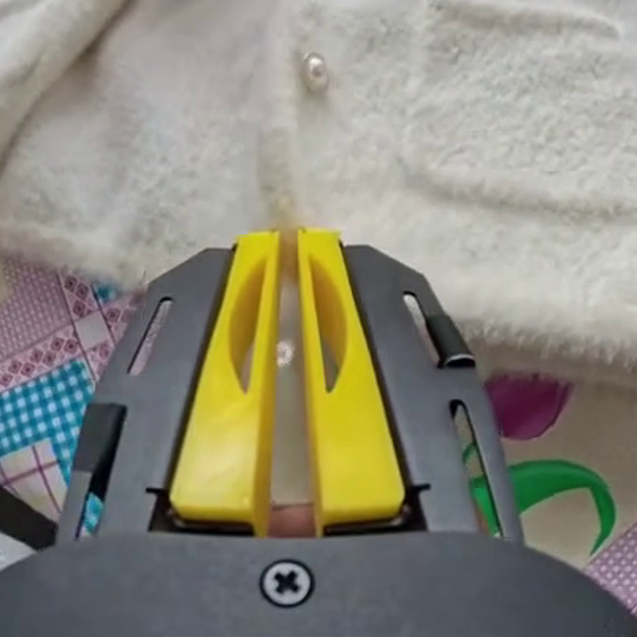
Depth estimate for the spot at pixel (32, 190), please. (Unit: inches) 9.1
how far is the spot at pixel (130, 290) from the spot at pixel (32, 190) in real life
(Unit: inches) 3.8
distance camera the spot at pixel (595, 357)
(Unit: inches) 6.8
